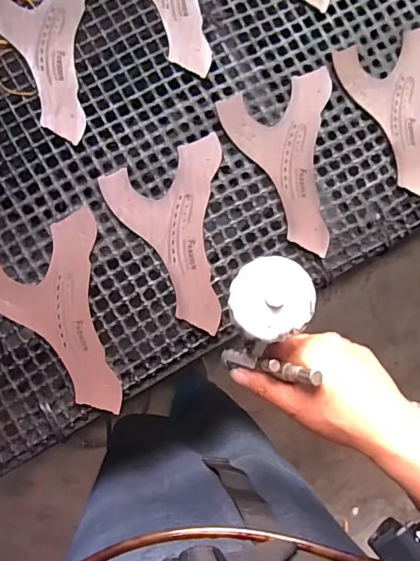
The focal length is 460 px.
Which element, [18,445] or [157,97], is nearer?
[18,445]

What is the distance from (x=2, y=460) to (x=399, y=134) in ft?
1.986

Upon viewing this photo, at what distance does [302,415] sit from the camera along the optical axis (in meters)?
0.367

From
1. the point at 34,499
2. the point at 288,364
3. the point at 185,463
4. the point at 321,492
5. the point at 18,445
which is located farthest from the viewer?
the point at 321,492

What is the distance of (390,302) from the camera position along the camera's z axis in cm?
132.1

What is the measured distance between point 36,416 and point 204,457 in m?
0.203

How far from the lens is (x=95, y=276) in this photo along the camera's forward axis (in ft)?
1.736

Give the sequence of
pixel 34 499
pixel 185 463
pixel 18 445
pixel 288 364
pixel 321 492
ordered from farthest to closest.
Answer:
pixel 321 492, pixel 34 499, pixel 185 463, pixel 18 445, pixel 288 364

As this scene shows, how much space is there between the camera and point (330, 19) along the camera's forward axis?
0.620 m

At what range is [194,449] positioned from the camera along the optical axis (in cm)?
59.7

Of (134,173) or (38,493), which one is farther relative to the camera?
(38,493)

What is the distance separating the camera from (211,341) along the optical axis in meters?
0.534

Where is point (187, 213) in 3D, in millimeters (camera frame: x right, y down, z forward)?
(-26, -75, 549)

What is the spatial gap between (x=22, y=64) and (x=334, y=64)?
1.227ft

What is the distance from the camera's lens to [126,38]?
583 mm

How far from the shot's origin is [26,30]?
565 millimetres

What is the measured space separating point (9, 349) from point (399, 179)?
19.91 inches

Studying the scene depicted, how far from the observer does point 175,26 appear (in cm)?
58.6

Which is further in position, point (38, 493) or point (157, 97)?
point (38, 493)

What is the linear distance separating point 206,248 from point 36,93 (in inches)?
10.51

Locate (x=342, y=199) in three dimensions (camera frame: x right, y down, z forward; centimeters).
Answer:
(16.1, -9.6, 58.4)

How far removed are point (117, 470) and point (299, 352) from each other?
357 millimetres

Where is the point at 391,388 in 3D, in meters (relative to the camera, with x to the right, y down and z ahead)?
(0.149, 0.089, 0.378)
